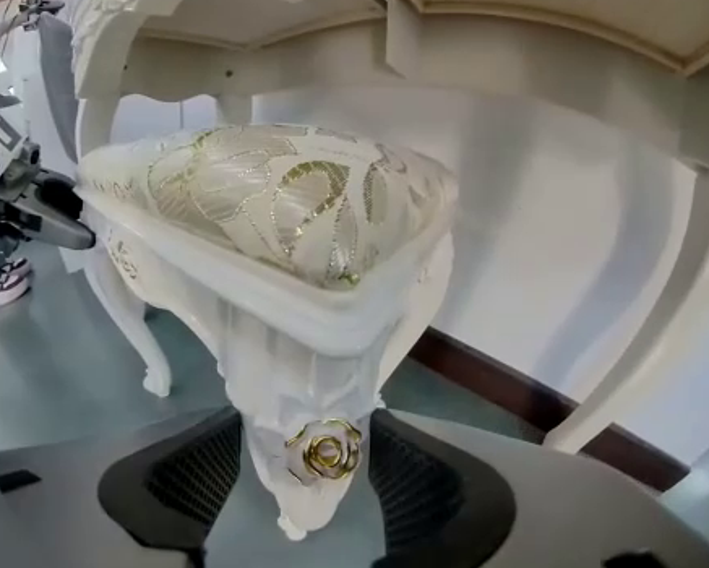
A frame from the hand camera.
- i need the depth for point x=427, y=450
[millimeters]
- ~72 mm
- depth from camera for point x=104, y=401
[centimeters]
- ~29.9 cm
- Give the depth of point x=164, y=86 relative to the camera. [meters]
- ~0.324 m
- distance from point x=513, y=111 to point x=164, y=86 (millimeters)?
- ~638 mm
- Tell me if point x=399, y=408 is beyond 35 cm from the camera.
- yep
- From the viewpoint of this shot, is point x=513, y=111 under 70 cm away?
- yep
